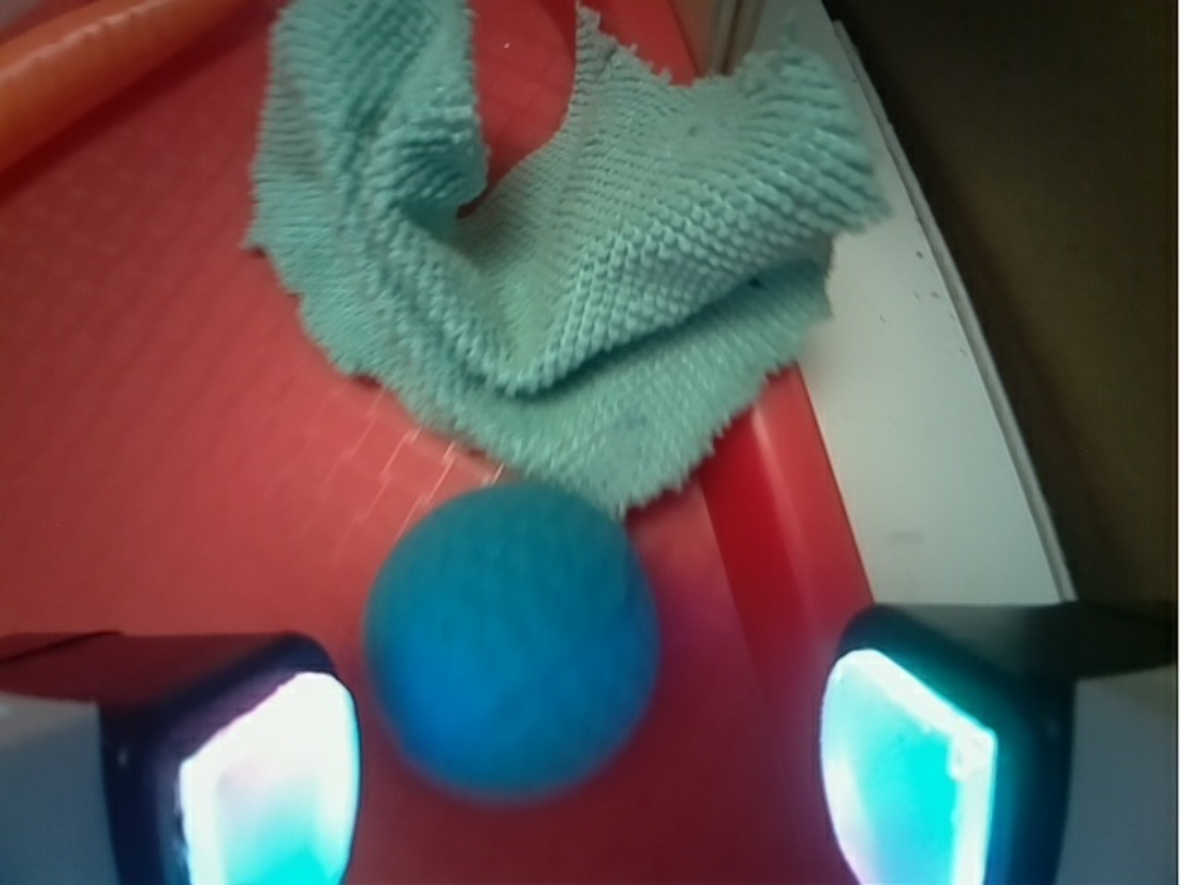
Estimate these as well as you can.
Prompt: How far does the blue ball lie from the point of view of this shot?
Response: 7.0 cm

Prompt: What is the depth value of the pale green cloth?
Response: 9.3 cm

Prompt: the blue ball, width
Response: 3.8 cm

